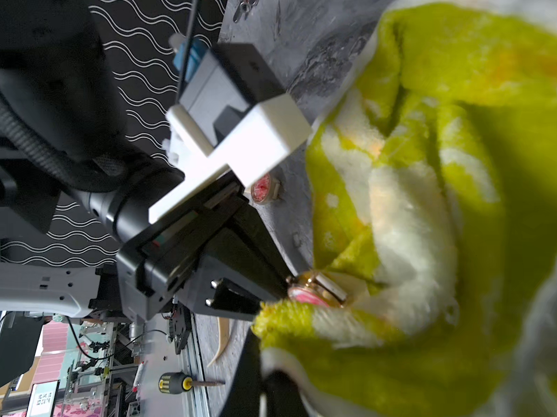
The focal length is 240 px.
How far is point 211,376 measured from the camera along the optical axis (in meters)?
0.30

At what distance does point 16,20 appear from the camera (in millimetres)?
95

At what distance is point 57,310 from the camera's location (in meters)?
0.33

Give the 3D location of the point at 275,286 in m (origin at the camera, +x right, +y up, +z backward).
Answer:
(-0.003, -0.042, -0.136)

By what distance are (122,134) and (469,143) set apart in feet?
0.58

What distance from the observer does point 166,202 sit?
0.392ft

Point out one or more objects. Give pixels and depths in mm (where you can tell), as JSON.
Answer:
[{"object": "watch", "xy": [310, 296]}, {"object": "yellow-and-white cloth", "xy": [448, 181], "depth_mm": 94}]

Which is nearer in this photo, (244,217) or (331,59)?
(244,217)

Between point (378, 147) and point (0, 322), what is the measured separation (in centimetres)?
113.0

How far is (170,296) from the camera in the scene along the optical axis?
0.417 feet

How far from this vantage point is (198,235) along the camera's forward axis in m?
0.13

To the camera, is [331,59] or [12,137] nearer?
[12,137]

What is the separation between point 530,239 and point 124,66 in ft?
2.20

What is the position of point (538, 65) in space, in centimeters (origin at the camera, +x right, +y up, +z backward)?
(7.5, 3.9, -7.3)

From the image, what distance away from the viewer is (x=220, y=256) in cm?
12.6

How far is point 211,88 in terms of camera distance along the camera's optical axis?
0.09 meters

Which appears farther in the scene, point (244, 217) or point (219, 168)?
point (244, 217)

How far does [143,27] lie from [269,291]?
611mm
